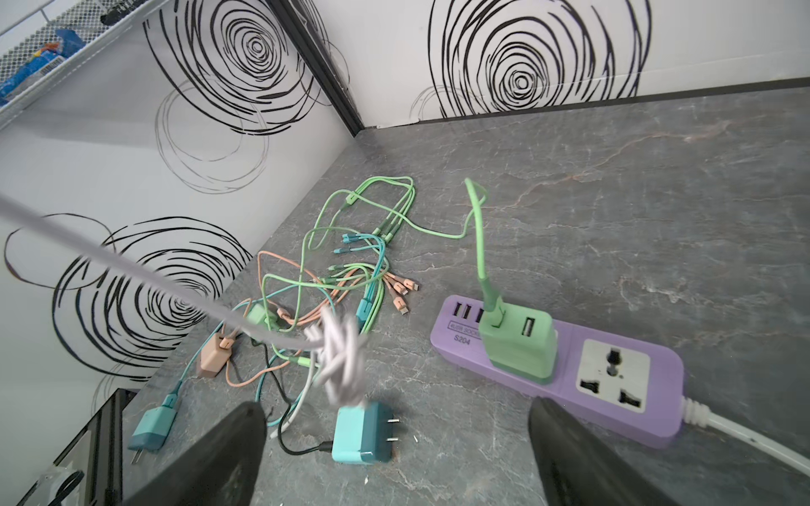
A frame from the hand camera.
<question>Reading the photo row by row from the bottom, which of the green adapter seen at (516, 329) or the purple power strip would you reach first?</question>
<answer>the purple power strip</answer>
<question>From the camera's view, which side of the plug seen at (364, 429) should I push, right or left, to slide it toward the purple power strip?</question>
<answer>left</answer>
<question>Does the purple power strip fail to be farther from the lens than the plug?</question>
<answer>yes</answer>
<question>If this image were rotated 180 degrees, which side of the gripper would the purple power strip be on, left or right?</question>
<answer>left</answer>
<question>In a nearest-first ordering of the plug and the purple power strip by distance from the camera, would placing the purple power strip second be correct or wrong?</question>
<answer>wrong</answer>
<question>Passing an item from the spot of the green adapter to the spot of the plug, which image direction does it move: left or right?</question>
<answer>left</answer>
